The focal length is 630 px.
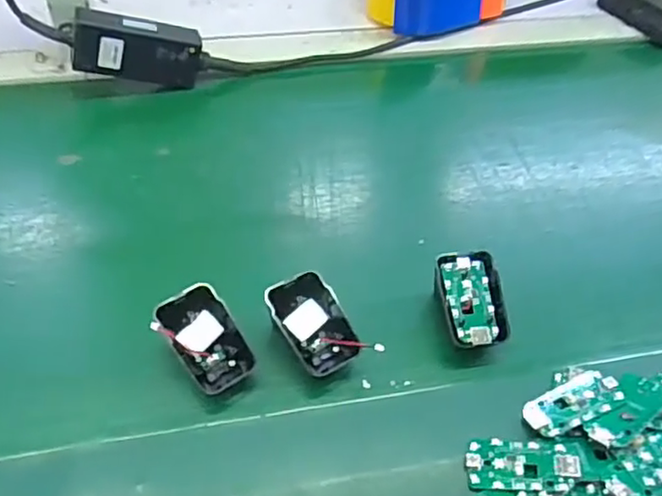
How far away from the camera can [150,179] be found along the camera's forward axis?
551mm

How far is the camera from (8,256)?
498 mm

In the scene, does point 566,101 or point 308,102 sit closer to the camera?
point 308,102

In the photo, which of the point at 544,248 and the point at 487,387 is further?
the point at 544,248

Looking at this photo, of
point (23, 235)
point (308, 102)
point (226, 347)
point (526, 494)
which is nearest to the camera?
point (526, 494)

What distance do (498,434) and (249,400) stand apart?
0.165m

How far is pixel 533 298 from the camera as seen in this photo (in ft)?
1.853

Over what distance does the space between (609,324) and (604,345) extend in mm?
18

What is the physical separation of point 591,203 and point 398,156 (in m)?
0.302

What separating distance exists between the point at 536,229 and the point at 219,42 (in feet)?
1.325

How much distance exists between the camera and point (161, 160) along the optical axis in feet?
1.862

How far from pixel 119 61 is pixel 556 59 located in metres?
0.524

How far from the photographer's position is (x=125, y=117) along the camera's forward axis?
0.658m

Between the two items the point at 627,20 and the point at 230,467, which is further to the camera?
the point at 627,20

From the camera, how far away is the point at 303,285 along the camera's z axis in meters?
0.435

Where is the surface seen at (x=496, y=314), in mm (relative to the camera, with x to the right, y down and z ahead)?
(117, 47, 446)

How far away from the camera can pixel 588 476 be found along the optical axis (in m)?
0.375

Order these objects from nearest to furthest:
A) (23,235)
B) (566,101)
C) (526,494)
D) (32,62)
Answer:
(526,494)
(23,235)
(32,62)
(566,101)

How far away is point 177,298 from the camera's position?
1.376 feet

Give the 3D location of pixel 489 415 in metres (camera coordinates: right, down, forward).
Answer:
(0.104, 0.110, 0.410)

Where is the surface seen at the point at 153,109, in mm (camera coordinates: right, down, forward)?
(-187, -145, 671)

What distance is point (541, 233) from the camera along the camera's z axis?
55.7 centimetres

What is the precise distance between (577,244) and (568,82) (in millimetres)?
358
